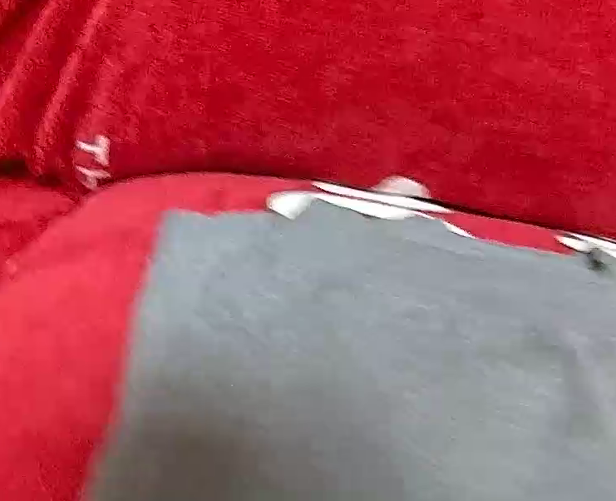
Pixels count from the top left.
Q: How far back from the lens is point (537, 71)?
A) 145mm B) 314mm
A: B)
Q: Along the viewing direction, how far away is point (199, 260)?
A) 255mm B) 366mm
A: A)
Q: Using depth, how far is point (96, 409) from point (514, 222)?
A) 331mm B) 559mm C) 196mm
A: A)
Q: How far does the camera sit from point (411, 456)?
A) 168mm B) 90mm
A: A)
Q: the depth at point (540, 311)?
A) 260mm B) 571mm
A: A)
